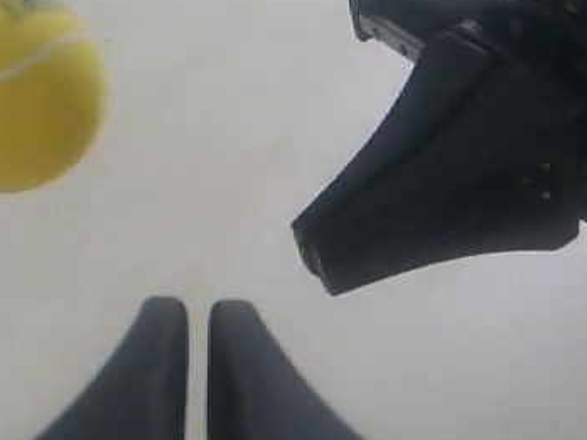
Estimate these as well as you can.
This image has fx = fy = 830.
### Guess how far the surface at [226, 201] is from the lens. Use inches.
16.8 inches.

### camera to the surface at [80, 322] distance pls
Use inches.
14.3 inches.

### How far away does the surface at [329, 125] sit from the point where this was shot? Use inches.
18.9 inches.

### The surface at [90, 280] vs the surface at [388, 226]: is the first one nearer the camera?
No.

